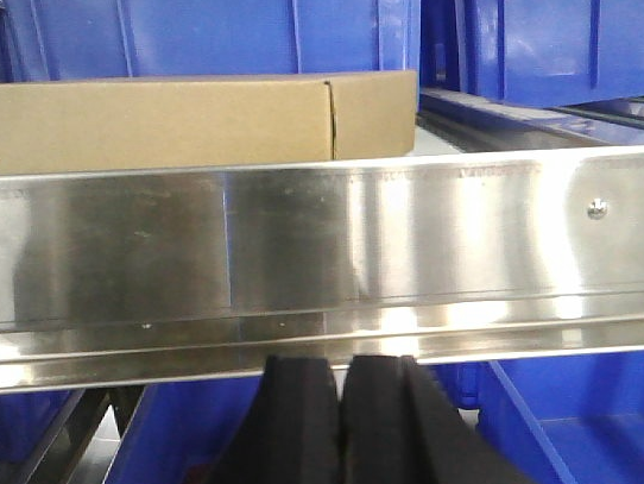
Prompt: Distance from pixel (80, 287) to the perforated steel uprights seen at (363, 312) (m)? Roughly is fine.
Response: I can't see the perforated steel uprights here.

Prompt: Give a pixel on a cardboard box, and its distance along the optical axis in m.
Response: (197, 123), 0.29 meters

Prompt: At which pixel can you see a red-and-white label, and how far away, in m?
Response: I can't find the red-and-white label in this picture.

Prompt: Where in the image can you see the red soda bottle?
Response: I can't see the red soda bottle here.

